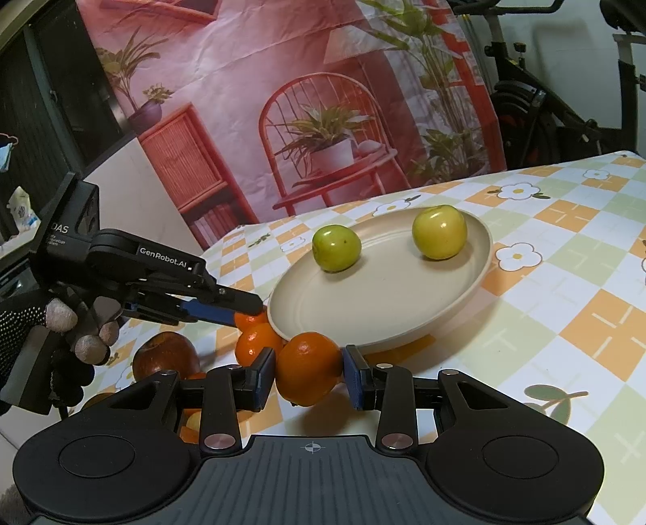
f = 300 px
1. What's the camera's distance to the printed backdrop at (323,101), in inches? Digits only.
32.7
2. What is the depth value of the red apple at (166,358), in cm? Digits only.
21.7
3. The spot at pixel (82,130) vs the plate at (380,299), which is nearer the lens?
plate at (380,299)
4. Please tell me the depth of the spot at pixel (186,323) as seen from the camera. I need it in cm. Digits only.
38.3
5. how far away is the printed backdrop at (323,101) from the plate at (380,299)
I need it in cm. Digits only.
83.3
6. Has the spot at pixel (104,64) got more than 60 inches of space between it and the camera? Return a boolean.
False
